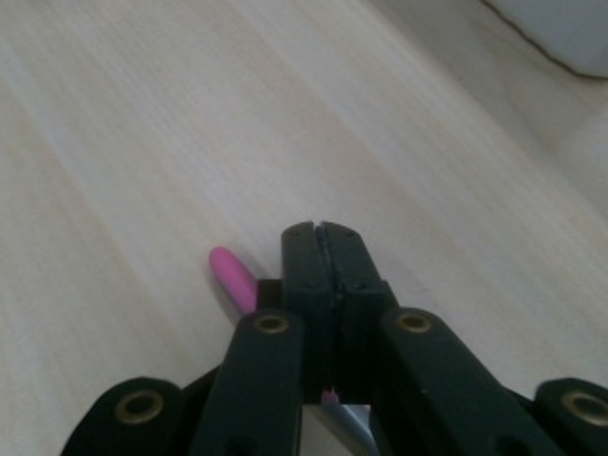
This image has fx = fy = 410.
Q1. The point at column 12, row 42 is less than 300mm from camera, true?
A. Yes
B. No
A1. A. Yes

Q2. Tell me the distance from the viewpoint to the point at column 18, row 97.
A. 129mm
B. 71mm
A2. A. 129mm

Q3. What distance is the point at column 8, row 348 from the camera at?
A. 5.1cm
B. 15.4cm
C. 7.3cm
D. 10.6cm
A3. D. 10.6cm

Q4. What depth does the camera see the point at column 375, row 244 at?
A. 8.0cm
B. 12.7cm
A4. B. 12.7cm

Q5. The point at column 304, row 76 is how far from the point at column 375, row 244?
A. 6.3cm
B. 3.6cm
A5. A. 6.3cm

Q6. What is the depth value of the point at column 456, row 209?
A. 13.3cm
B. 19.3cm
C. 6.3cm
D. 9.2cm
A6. A. 13.3cm

